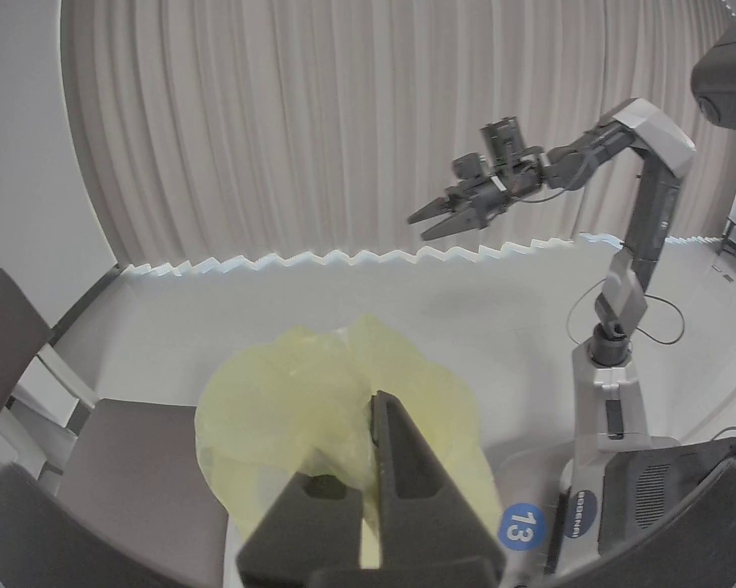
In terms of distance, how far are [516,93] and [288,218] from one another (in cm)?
143.0

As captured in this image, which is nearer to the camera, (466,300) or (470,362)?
(470,362)

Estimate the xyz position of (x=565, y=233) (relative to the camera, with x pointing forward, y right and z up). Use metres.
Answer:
(1.560, 1.422, 0.397)

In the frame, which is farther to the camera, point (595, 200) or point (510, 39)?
point (595, 200)

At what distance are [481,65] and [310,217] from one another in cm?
122.8

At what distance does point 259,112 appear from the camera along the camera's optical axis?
1043 millimetres

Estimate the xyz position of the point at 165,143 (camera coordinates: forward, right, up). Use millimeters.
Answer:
(1077, -1153, 812)

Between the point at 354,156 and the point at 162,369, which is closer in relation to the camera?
the point at 162,369

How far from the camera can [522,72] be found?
897 mm

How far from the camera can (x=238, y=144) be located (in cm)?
115.7

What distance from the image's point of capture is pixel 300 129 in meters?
1.132

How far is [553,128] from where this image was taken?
1067 millimetres

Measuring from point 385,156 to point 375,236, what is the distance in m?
0.480

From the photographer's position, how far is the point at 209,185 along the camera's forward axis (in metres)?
1.274

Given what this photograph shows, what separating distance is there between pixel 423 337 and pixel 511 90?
1.297m

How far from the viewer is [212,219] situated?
54.69 inches

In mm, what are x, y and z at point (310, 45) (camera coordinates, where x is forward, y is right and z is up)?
(871, -273, 1147)

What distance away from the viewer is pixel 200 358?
101.6cm

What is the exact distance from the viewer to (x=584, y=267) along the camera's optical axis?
1.385 meters

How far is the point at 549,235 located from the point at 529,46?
121.1cm

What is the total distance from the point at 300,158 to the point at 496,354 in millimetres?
1322

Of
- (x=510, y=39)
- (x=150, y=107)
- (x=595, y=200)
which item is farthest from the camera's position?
(x=595, y=200)

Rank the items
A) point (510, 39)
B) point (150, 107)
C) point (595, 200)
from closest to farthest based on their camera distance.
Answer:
point (510, 39) < point (150, 107) < point (595, 200)
